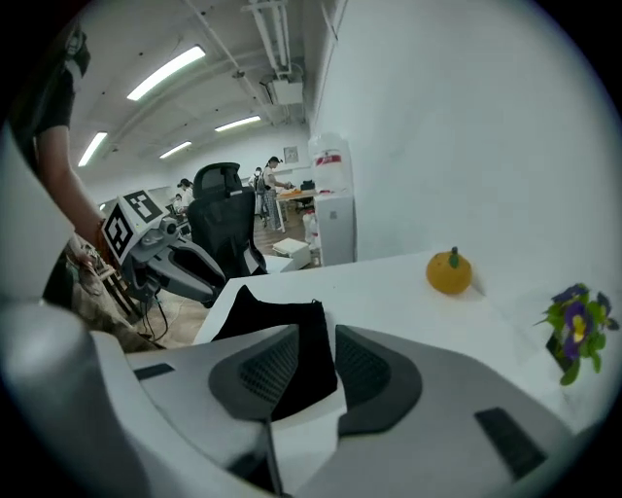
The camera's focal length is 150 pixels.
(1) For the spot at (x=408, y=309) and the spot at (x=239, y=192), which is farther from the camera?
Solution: spot at (x=239, y=192)
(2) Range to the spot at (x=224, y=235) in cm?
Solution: 76.5
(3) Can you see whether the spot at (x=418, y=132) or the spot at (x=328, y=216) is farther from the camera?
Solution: spot at (x=328, y=216)
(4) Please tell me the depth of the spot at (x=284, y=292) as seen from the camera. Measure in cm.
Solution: 32.7
